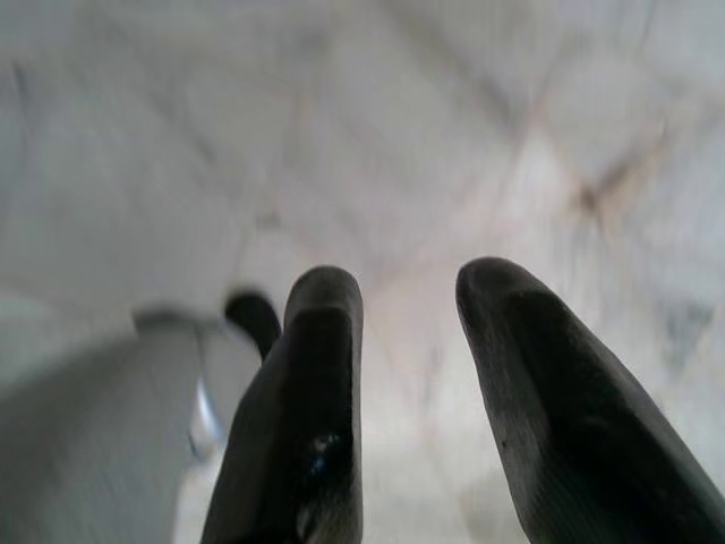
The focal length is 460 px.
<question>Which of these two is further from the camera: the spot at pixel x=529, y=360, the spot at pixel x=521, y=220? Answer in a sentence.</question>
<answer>Comparing how far the spot at pixel x=529, y=360 and the spot at pixel x=521, y=220 are from the camera, the farther is the spot at pixel x=521, y=220.</answer>
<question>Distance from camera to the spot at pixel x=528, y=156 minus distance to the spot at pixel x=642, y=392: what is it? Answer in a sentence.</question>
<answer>The depth of the spot at pixel x=528, y=156 exceeds that of the spot at pixel x=642, y=392 by 61 cm.</answer>
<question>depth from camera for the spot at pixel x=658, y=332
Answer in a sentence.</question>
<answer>The distance from the camera to the spot at pixel x=658, y=332 is 69 cm.</answer>
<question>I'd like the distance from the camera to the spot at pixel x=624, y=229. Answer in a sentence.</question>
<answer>The image puts the spot at pixel x=624, y=229 at a depth of 68 cm.</answer>
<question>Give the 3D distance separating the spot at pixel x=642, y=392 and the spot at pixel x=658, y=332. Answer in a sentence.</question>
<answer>The direct distance between the spot at pixel x=642, y=392 and the spot at pixel x=658, y=332 works out to 76 cm.</answer>
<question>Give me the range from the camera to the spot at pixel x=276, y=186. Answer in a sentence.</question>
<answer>The depth of the spot at pixel x=276, y=186 is 63 cm.</answer>
